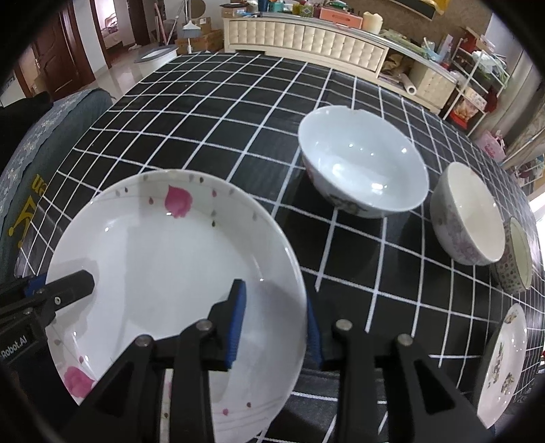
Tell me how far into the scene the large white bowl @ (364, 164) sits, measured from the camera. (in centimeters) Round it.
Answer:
18cm or so.
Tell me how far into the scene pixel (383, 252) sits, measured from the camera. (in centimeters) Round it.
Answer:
16cm or so.
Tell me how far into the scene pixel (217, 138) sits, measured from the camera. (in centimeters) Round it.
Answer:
21cm or so.
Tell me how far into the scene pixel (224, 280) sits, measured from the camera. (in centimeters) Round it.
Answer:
12cm or so.
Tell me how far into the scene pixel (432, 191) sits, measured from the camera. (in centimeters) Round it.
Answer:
20cm or so.
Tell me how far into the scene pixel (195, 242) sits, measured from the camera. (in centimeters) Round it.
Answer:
13cm or so.
